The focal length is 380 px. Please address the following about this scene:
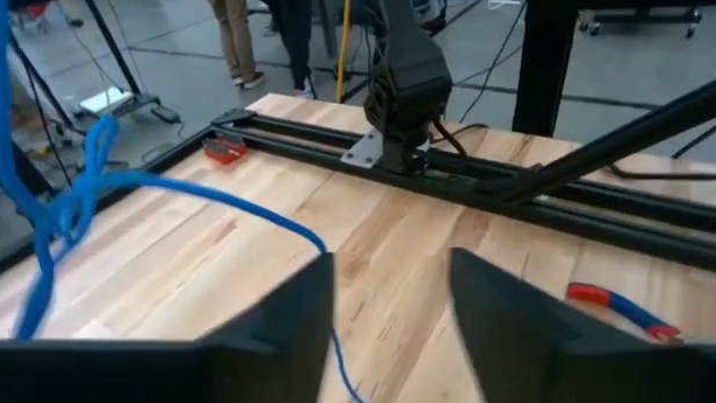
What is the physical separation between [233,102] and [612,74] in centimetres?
247.8

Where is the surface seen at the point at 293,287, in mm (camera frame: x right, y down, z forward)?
(-14, 18, 80)

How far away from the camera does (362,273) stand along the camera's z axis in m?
0.388

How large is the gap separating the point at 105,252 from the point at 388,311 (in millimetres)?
362

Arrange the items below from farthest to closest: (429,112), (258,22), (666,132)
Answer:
(258,22) > (429,112) > (666,132)

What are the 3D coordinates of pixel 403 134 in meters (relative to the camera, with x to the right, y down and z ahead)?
(0.054, -0.079, 0.449)

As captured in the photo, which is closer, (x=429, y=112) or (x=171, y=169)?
(x=429, y=112)

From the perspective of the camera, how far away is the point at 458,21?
3384 millimetres

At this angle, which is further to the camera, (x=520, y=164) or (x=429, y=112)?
(x=520, y=164)

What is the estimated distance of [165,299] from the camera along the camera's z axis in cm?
39.4

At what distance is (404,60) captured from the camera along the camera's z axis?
39.3 centimetres

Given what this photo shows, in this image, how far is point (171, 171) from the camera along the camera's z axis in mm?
601

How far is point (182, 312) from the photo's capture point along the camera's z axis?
37.8 cm

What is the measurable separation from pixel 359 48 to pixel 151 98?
1592 mm

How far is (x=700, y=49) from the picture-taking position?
2.385 metres

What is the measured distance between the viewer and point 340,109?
69.1 centimetres

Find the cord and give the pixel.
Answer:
[213,196]

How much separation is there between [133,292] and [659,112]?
52.5 centimetres
